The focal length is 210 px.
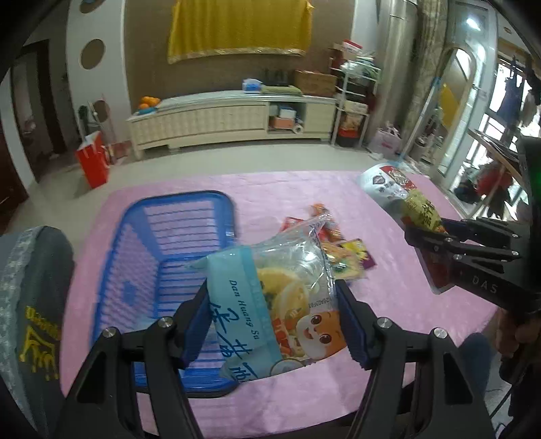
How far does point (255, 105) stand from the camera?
1373 millimetres

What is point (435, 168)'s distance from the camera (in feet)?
4.84

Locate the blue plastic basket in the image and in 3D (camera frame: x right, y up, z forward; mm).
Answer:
(176, 242), at (-169, -30, 333)

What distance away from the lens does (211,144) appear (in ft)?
5.16

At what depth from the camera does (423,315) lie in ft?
0.96

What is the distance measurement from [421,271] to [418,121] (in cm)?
175.5

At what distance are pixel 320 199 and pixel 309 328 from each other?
0.43 m

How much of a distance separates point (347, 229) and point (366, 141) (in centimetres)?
168.5

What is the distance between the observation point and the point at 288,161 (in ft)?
4.77

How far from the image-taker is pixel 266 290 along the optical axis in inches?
3.87

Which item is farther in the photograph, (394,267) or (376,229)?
(376,229)

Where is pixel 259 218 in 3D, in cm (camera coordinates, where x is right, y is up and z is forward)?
(-2.9, 1.5, 43.7)

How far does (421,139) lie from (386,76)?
2.833ft

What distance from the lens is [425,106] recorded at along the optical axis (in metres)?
1.27

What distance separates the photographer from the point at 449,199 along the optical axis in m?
1.41

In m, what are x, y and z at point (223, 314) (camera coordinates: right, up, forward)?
(-0.024, -0.043, 0.092)

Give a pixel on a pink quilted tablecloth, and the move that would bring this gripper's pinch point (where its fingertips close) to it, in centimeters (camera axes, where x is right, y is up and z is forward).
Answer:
(257, 189), offset (-3.9, 12.4, 37.4)

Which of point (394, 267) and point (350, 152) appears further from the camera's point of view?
point (350, 152)

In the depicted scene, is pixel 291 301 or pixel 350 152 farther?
pixel 350 152
